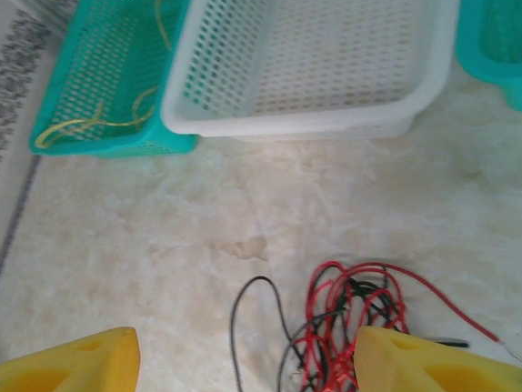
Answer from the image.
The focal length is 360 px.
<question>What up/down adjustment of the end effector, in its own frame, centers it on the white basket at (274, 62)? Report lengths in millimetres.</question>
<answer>up: 44</answer>
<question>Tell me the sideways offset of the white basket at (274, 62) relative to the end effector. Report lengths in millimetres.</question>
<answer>right: 38</answer>
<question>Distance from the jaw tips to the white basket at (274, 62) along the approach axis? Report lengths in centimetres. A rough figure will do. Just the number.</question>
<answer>41</answer>
